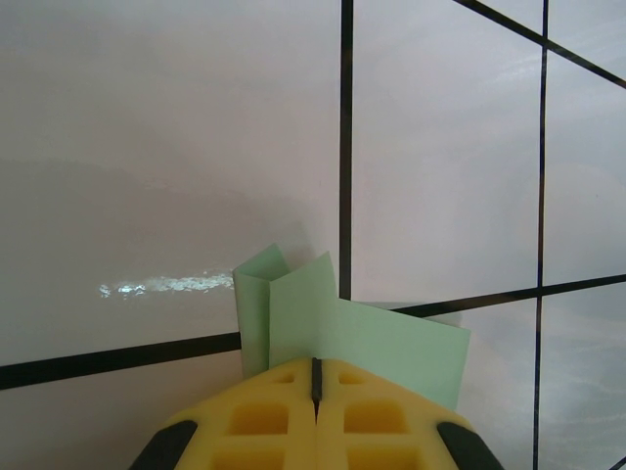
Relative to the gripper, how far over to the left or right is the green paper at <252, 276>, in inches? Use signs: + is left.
0.6
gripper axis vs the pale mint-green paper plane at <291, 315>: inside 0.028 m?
Yep
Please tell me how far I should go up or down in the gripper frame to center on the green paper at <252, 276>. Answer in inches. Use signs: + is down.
-1.0
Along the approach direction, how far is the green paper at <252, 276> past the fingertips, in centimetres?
0.6
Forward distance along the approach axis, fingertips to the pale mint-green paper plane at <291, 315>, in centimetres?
0.6
